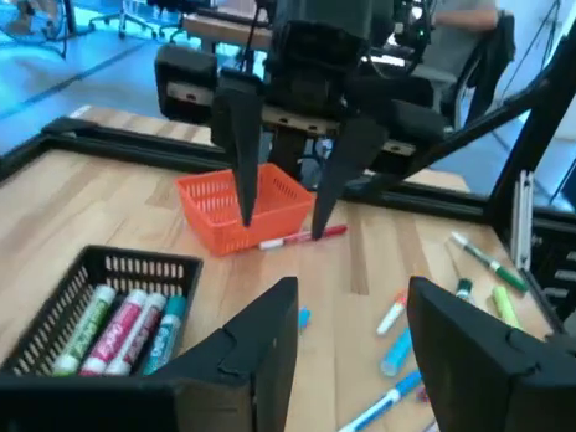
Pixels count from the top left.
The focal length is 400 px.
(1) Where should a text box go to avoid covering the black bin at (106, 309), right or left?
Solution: Right.
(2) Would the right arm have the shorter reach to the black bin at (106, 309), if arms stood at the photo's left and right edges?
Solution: No.
